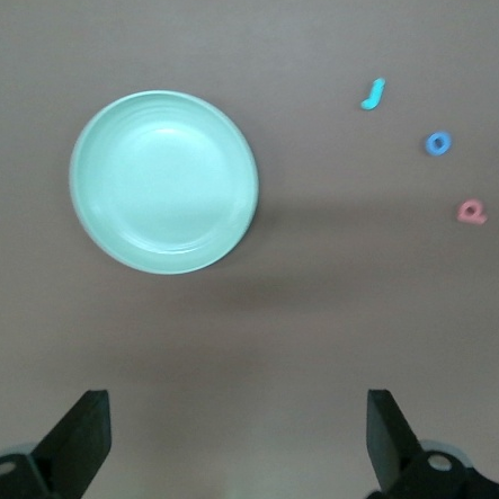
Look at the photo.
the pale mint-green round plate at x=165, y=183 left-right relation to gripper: left
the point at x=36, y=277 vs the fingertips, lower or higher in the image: higher
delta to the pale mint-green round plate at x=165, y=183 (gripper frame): left by 10.4 cm, then up by 9.0 cm, then forward by 33.0 cm
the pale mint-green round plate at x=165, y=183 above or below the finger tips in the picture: above
